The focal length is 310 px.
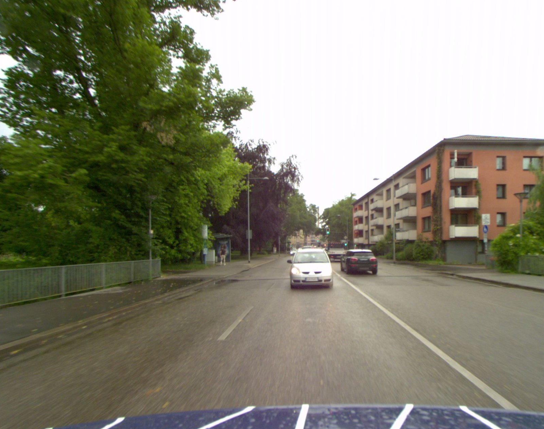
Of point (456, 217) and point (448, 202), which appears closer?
point (448, 202)

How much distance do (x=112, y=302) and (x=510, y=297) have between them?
13.0 m

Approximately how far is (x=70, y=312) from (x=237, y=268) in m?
17.0

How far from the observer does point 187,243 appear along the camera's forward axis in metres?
24.7

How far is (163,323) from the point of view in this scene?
7.31 m

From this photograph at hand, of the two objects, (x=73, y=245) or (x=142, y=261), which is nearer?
(x=73, y=245)

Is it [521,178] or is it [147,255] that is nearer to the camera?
[147,255]

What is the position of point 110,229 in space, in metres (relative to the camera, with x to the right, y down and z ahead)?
(-8.07, 0.89, 16.69)

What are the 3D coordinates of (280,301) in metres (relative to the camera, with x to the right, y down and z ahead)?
(0.32, 2.78, 9.55)

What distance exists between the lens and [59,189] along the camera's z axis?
11087 mm

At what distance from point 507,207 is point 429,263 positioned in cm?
941

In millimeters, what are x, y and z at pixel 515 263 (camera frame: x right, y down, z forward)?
(13171, 2591, 15081)

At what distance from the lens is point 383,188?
48.7m

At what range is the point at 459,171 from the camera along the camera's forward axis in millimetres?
27564

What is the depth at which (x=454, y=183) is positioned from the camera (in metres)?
28.9

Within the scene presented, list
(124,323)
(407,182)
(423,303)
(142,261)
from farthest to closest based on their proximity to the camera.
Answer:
(407,182), (142,261), (423,303), (124,323)

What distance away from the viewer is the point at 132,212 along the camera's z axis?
16340 mm

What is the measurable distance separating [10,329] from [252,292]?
6.90 meters

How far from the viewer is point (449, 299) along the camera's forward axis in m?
8.87

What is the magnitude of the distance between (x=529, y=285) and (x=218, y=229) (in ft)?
114

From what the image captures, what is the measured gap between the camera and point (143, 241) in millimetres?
17093

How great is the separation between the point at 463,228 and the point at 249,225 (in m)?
24.2

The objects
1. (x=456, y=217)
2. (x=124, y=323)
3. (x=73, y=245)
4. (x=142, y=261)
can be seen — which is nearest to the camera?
(x=124, y=323)
